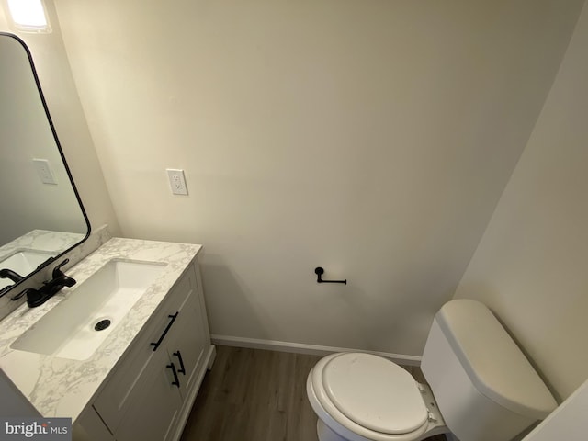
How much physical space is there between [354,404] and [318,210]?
80cm

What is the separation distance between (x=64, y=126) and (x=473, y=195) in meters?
1.72

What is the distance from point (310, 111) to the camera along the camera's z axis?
1037 millimetres

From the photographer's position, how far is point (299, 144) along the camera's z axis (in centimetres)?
110

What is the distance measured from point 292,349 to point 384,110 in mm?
1493

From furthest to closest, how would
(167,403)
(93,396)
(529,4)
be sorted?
(167,403) > (529,4) > (93,396)

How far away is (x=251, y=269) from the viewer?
1434mm

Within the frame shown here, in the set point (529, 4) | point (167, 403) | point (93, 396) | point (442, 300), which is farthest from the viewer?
point (442, 300)

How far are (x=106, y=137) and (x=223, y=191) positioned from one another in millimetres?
565

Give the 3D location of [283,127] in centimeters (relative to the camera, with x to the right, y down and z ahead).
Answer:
(-4, -39, 107)

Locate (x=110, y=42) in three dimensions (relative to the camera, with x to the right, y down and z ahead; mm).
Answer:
(-705, -683, 996)

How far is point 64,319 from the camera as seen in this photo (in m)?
0.97

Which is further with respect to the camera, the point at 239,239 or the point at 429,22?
the point at 239,239

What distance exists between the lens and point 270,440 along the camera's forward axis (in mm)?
1303

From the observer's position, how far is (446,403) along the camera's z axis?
3.22 feet

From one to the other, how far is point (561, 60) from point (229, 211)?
138 cm

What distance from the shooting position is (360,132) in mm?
1051

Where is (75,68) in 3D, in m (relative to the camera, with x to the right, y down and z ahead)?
(-0.88, -0.61, 1.05)

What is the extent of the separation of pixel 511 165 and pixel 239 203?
45.7 inches

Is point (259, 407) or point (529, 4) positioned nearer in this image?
point (529, 4)

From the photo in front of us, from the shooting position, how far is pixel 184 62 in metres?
1.00

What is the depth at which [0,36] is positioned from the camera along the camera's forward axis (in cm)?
85

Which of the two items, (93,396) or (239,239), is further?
(239,239)
